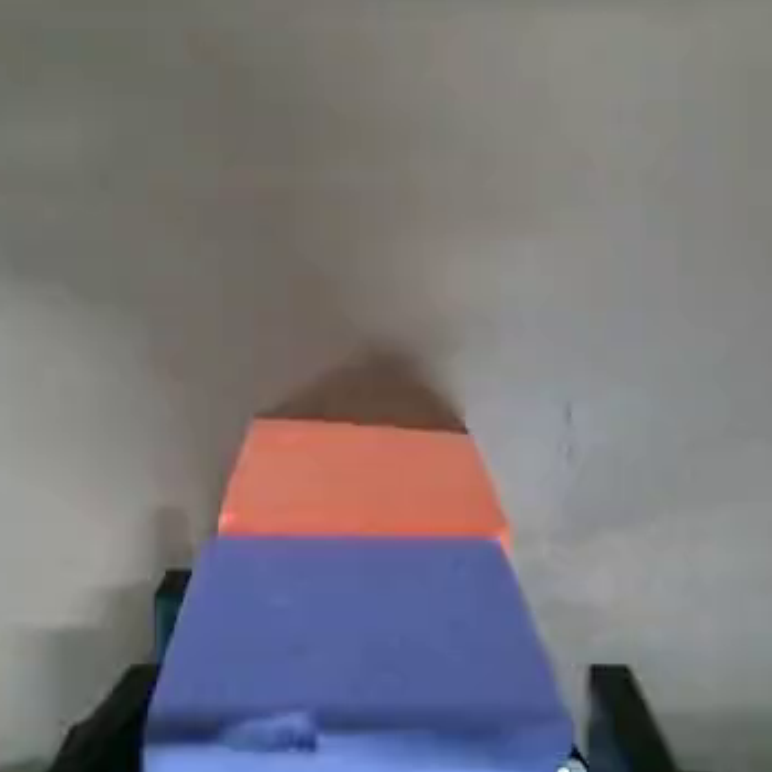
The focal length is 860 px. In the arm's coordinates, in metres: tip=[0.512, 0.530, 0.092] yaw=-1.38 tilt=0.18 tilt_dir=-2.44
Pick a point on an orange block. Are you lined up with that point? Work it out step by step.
Orange block: pixel (367, 484)
Where the gripper would land: (386, 684)
Gap right in the image ~ -0.001 m
Gap up in the image ~ 0.019 m
Image right, in the arm's axes = (cos(yaw), sin(yaw)) = (cos(-1.38), sin(-1.38)) = (0.190, -0.982)
Image up, in the arm's axes = (-sin(yaw), cos(yaw)) = (0.982, 0.190)
Move = gap right * image right + gap up * image up = -0.001 * (0.190, -0.982) + 0.019 * (0.982, 0.190) = (0.018, 0.005) m
Goal = tip + move = (0.512, 0.530) + (0.018, 0.005) = (0.530, 0.535) m
Distance to move = sqrt(0.018**2 + 0.005**2) = 0.019 m
Lined up (within 0.02 m)? 0.019 < 0.02, so yes
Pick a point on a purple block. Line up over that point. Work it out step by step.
Purple block: pixel (354, 726)
Where the gripper would land: (386, 684)
Gap right in the image ~ -0.004 m
Gap up in the image ~ 0.019 m, ignoring height (the point only appears below the landing spot because of the viewpoint)
Image right, in the arm's axes = (cos(yaw), sin(yaw)) = (cos(-1.38), sin(-1.38)) = (0.190, -0.982)
Image up, in the arm's axes = (-sin(yaw), cos(yaw)) = (0.982, 0.190)
Move = gap right * image right + gap up * image up = -0.004 * (0.190, -0.982) + 0.019 * (0.982, 0.190) = (0.018, 0.008) m
Goal = tip + move = (0.512, 0.530) + (0.018, 0.008) = (0.530, 0.538) m
Distance to move = sqrt(0.018**2 + 0.008**2) = 0.01970 m
Lined up to begin with (within 0.02 m)? 0.01970 < 0.02, so yes
